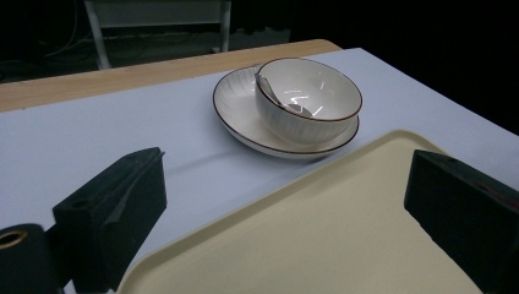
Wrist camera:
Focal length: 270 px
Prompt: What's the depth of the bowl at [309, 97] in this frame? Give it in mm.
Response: 329 millimetres.

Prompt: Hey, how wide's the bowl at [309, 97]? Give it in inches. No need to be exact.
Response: 4 inches.

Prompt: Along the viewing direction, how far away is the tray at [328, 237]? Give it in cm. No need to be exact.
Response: 24 centimetres.

